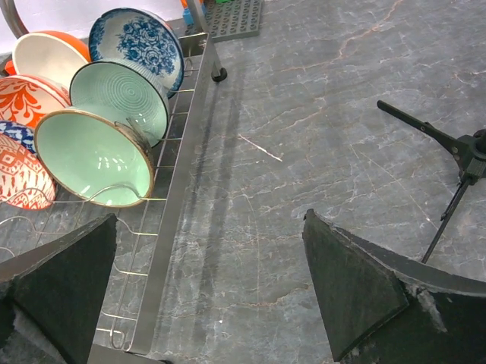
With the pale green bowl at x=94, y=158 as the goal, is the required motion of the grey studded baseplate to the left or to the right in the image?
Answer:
Left
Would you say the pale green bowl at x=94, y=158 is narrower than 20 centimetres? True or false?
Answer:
True
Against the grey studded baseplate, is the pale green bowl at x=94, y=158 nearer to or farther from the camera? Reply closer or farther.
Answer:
Closer
